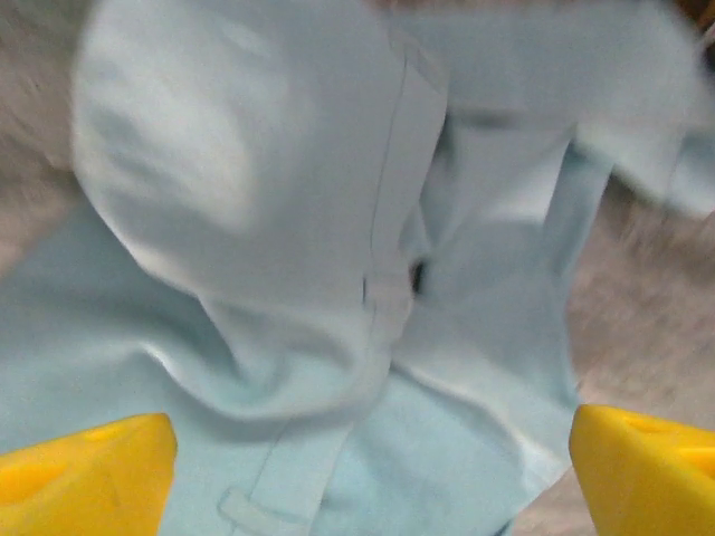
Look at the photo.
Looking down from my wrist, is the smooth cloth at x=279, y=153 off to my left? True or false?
True.
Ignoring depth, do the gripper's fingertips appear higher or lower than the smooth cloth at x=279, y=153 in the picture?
Lower.
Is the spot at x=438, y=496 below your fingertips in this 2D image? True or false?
True.
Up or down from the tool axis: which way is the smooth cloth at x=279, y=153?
Up.
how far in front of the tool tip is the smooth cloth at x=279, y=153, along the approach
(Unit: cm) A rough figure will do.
Approx. 14cm.
